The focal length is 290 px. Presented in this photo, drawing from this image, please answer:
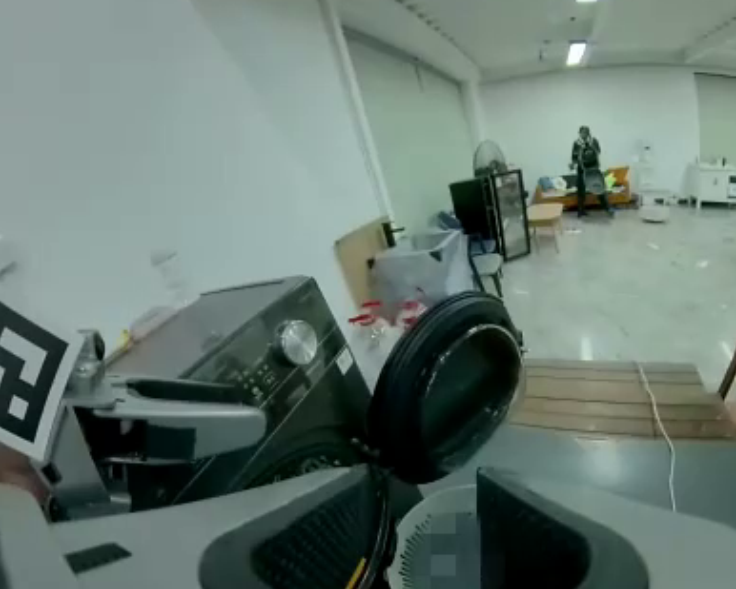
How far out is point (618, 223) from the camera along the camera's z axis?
3.361 m

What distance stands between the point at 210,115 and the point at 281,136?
1.245ft

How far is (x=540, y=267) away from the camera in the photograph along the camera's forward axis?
2.758 metres

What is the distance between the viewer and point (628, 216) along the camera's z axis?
11.832 ft

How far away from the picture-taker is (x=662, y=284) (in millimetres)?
1712

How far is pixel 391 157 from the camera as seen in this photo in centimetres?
248.9

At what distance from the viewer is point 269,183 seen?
1343mm

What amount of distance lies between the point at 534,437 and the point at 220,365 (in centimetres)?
100.7

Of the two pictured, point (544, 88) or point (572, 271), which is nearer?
point (572, 271)

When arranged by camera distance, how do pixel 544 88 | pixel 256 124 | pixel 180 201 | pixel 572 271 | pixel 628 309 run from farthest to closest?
pixel 544 88, pixel 572 271, pixel 628 309, pixel 256 124, pixel 180 201

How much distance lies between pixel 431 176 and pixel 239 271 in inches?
104.01

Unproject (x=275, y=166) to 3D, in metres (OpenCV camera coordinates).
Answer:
(-0.456, -0.618, 1.365)

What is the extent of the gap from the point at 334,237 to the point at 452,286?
2.473ft

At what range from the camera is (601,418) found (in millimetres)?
844

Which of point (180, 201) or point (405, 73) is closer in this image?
point (180, 201)

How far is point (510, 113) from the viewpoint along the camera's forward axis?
4499mm

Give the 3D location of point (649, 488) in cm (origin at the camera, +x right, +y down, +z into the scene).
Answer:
(80.5, 55.9, 46.7)

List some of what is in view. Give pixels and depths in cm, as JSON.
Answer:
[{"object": "basket", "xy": [422, 584], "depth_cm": 44.7}]
